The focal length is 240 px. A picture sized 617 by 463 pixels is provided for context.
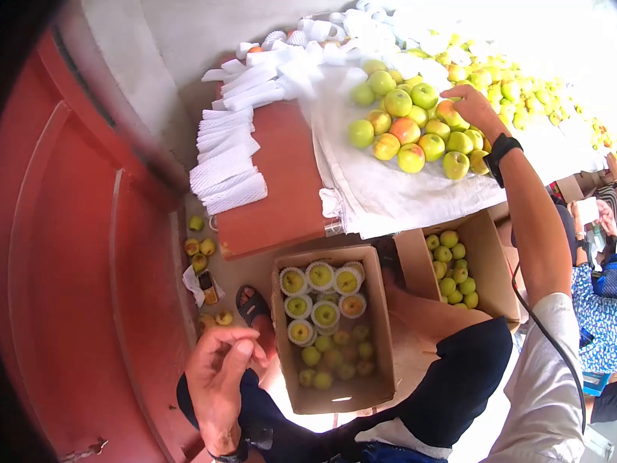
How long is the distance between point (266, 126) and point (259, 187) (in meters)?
0.20

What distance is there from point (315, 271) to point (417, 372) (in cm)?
53.8

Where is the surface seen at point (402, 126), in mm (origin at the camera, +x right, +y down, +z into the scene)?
(194, -228, 442)

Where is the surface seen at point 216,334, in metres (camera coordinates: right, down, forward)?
(-0.097, 0.103, 0.214)

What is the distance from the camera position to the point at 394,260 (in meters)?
0.76

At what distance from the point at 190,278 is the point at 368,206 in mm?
667

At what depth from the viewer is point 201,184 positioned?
0.42m

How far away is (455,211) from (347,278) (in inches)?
13.72

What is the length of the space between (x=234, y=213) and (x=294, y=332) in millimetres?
400

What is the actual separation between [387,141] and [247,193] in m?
0.29

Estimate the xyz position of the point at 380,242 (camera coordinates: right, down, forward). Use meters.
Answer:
(0.250, 0.038, 0.798)

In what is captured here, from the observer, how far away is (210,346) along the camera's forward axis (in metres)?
0.21

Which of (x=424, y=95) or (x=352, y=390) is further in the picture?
(x=352, y=390)

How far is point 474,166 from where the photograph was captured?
434mm

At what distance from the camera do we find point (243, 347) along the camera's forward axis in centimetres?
21.4

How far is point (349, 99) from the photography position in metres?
0.51

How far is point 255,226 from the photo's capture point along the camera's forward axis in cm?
44.1

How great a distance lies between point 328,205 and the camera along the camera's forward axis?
0.42m

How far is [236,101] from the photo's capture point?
45.4cm
